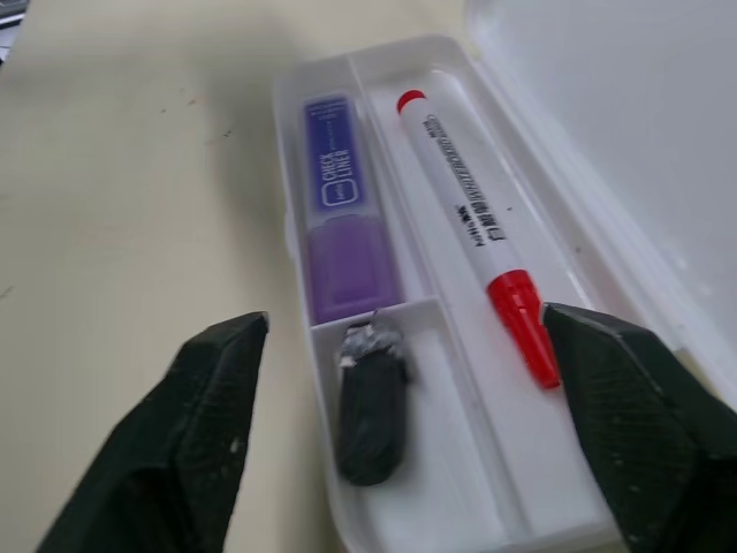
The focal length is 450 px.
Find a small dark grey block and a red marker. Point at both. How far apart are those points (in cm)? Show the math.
Small dark grey block: pixel (371, 403), depth ≈ 11.5 cm
Red marker: pixel (472, 236), depth ≈ 15.1 cm
Difference across the image ≈ 5.7 cm
Depth difference = 15.1 - 11.5 = 3.6 cm
Straight-line distance = √(difference across the image² + depth difference²) = √(5.7² + 3.6²) = 6.7 cm
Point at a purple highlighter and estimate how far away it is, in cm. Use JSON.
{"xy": [340, 206], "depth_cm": 15.5}
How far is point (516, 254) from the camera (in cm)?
14.6
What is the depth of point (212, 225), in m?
0.183
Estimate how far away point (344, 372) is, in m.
0.123
